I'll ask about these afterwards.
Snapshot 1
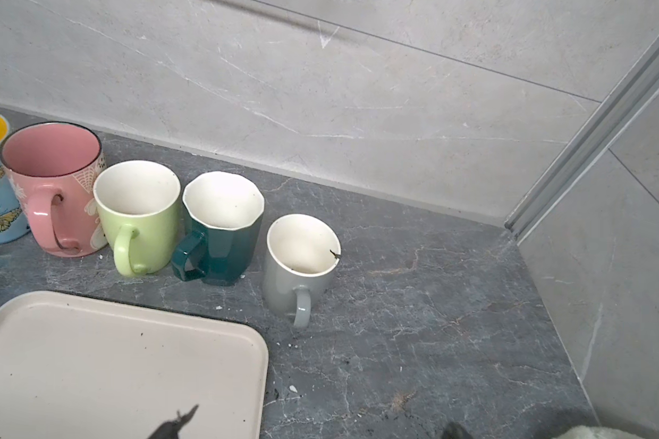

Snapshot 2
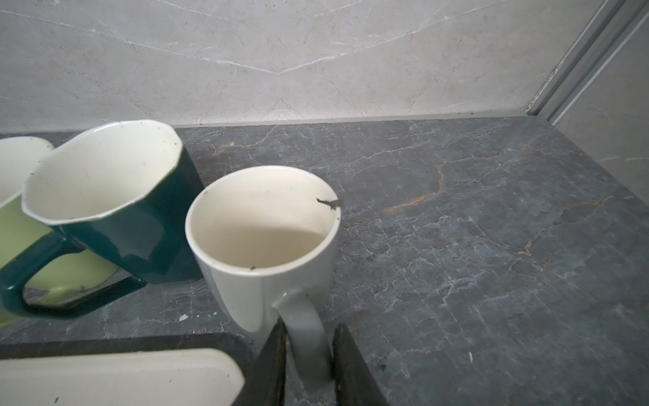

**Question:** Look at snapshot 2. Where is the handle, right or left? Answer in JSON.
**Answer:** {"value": "left"}

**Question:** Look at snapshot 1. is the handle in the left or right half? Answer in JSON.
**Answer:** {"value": "left"}

